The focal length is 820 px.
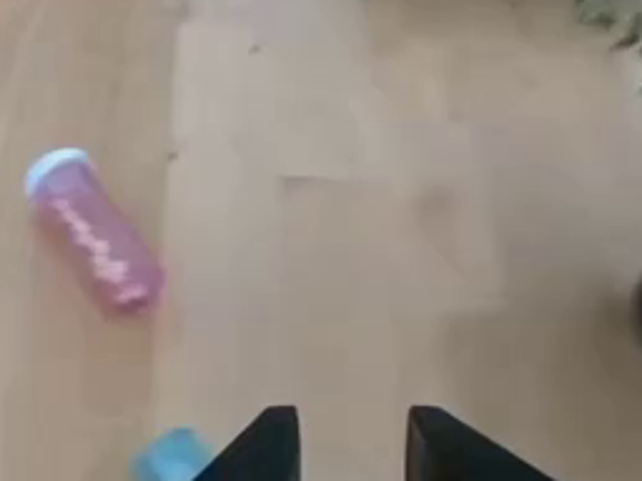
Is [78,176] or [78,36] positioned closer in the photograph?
[78,176]

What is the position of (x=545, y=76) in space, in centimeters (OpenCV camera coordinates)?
(11.4, -8.3, 42.8)

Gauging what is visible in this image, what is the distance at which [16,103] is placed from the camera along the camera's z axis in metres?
0.344

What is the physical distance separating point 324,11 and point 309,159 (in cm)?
10.9

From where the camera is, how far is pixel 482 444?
0.091 metres

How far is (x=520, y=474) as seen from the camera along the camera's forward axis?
0.082m

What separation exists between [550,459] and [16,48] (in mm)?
285

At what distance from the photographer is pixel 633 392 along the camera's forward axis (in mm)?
310

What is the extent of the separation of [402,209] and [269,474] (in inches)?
10.71

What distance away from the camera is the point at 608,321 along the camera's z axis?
0.330 m

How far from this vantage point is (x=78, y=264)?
11.70 inches

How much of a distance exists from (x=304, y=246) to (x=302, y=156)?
0.168ft

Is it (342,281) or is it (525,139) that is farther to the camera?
(525,139)

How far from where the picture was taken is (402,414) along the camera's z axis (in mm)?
284

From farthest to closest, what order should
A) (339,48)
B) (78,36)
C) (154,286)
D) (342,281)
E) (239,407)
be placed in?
(339,48) → (78,36) → (342,281) → (154,286) → (239,407)

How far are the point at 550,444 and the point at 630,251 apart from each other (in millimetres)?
110

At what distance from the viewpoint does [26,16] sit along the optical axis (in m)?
0.383

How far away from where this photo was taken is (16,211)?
30.8cm

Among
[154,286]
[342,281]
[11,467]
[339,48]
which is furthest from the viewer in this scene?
[339,48]

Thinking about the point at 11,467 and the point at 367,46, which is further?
the point at 367,46

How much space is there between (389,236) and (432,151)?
0.058 m

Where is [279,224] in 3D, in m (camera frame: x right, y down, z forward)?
(-0.017, -0.006, 0.329)

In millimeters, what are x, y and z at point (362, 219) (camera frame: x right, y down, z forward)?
(17, -8, 340)
